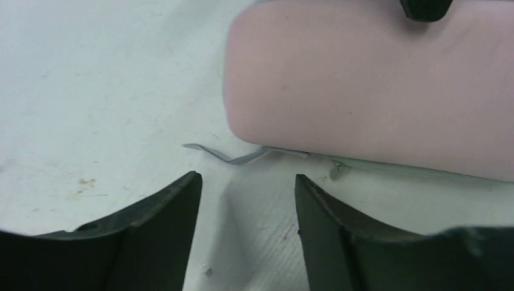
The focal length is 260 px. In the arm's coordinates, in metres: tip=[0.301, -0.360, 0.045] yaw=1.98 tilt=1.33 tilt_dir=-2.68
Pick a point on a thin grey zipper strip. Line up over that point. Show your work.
Thin grey zipper strip: at (242, 159)
Spot straight below the gripper: (257, 193)
Error right in the picture ≈ -0.011 m
Error up in the picture ≈ 0.024 m
Picture right, in the arm's axes = (cos(yaw), sin(yaw)) = (cos(1.98), sin(1.98)) = (-0.398, 0.917)
Picture up, in the arm's axes = (-sin(yaw), cos(yaw)) = (-0.917, -0.398)
Move = error right × picture right + error up × picture up = -0.011 × (-0.398, 0.917) + 0.024 × (-0.917, -0.398) = (-0.018, -0.020) m
Goal = tip + move = (0.301, -0.360) + (-0.018, -0.020) = (0.283, -0.380) m
Distance to move = √((-0.018)² + (-0.020)²) = 0.027 m
Lined up to begin with (within 0.02 m)? 0.027 ≥ 0.02, so no
